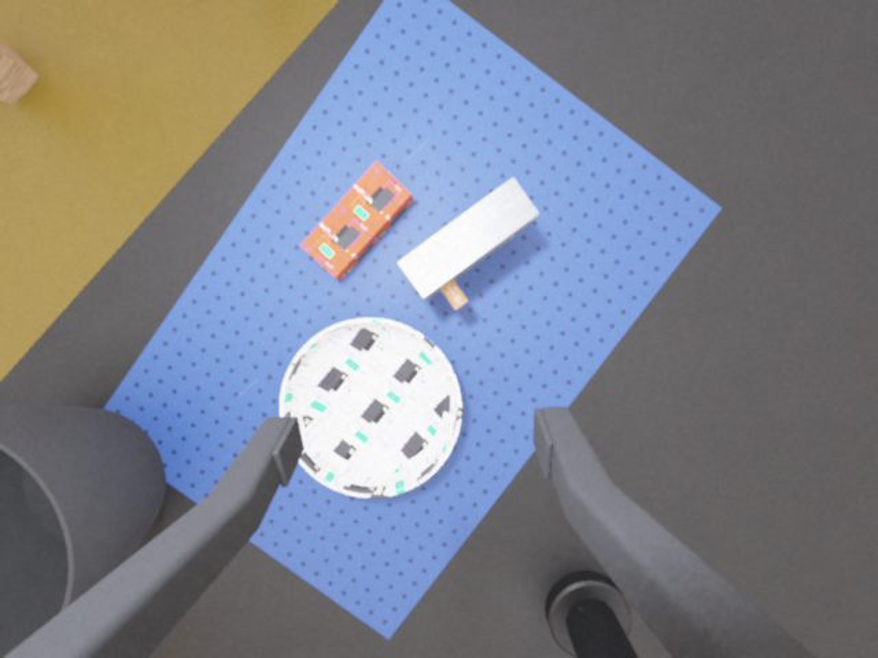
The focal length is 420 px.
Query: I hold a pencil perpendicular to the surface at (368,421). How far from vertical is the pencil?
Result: About 0°.
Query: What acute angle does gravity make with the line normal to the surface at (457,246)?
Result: About 0°.
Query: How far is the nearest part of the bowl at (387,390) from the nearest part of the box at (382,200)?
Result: About 0.048 m.
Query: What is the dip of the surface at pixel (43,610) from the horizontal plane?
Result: About 79°.
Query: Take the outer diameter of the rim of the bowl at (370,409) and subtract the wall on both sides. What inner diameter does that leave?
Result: About 0.171 m.
